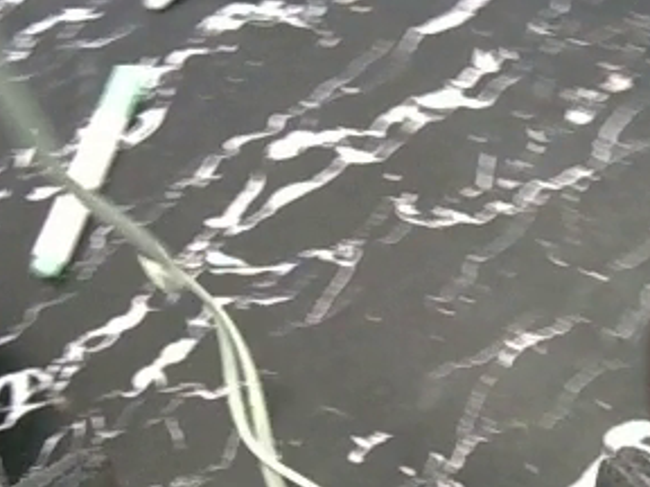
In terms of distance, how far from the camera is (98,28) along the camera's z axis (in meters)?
0.570

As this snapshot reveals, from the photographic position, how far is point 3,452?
0.419m

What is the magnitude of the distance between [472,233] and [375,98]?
0.097 m

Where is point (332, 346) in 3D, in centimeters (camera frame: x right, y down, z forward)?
(0.4, 4.1, 38.8)

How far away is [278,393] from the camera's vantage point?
0.384m

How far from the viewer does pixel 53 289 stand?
464 mm

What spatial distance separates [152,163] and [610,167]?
0.222 meters

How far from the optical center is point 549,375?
345 mm

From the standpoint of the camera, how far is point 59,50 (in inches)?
22.57

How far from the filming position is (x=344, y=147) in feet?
1.469

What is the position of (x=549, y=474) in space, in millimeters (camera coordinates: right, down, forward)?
(77, 79, 323)

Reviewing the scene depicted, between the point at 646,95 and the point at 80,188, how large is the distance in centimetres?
26.7

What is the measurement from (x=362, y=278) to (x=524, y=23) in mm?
145

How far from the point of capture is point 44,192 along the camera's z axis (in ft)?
1.662

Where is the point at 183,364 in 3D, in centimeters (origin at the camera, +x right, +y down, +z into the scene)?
(-5.8, 5.1, 41.0)

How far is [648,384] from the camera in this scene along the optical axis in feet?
1.079
